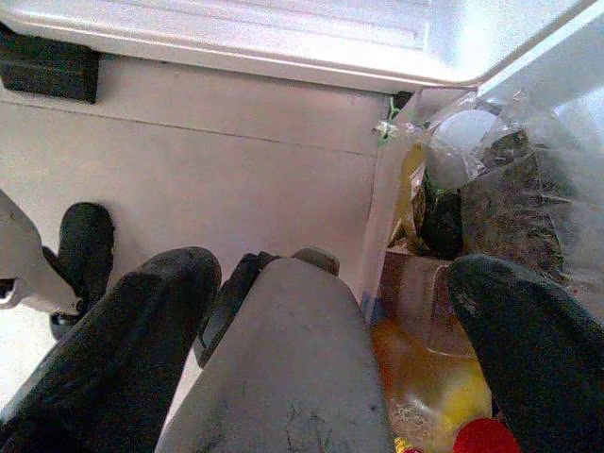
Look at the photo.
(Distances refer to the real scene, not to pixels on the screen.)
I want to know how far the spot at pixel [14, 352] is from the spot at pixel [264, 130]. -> Approximately 48.2 centimeters.
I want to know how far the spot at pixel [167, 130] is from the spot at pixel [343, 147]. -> Approximately 25.8 centimeters.
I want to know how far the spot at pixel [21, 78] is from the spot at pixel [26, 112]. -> Approximately 4.8 centimeters.
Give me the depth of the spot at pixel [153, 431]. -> Maybe 7.0 centimeters.
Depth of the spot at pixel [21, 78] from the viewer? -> About 50.5 centimeters from the camera.
